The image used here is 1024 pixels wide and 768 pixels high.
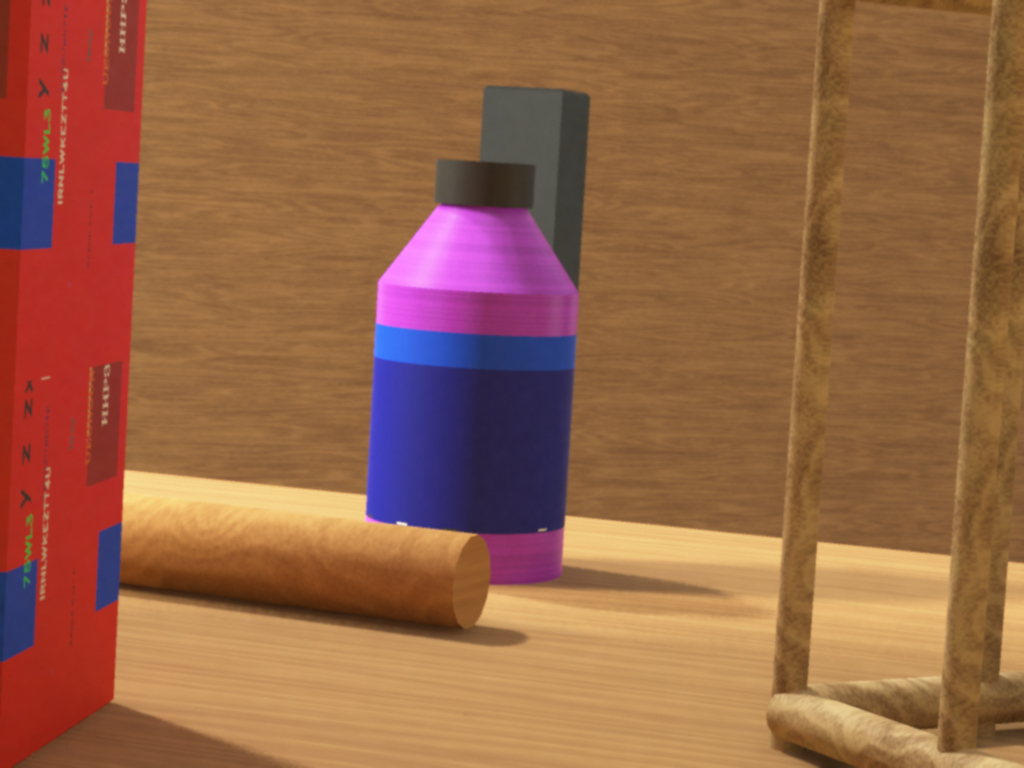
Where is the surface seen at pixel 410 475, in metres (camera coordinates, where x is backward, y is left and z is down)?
(-0.733, 0.030, 0.027)

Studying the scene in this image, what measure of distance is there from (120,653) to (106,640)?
0.209ft

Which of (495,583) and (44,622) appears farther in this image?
(495,583)

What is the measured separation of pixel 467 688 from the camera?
58.4cm

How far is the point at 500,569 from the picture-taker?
0.733m

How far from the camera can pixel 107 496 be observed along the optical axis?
531mm

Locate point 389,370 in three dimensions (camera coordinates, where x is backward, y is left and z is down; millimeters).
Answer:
(-739, 36, -4)

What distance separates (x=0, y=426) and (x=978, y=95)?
167.50 inches

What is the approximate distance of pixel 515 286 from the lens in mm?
728

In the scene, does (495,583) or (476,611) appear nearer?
(476,611)

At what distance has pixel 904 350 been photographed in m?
4.579

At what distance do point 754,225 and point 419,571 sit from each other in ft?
12.607

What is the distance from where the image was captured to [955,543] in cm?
48.8

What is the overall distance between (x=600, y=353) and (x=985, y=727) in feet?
12.493

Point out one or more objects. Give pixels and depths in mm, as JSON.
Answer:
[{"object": "bottle", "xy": [477, 375], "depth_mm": 726}]

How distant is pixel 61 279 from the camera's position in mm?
490

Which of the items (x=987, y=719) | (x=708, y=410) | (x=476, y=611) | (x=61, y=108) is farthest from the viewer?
(x=708, y=410)

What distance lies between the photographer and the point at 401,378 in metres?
0.735
